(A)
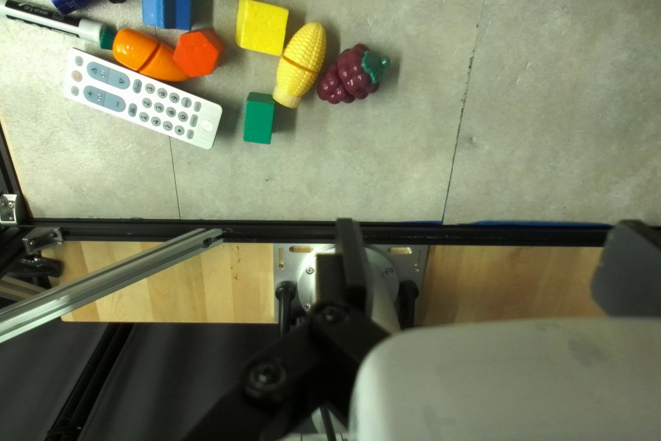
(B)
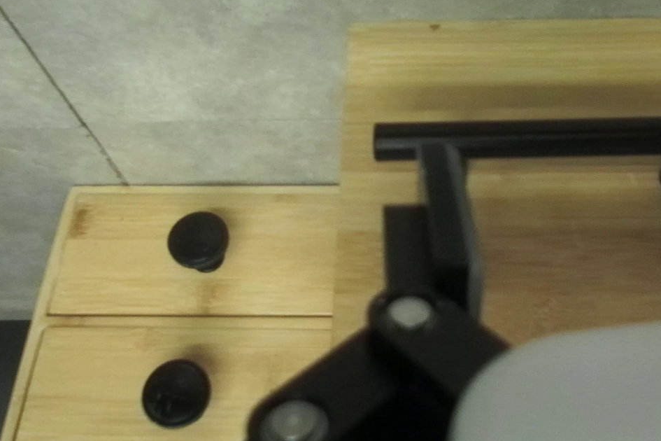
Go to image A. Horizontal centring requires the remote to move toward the right.
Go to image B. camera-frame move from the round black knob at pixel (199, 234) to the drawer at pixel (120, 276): 2 inches to the left, 1 inch down and 0 inches forward
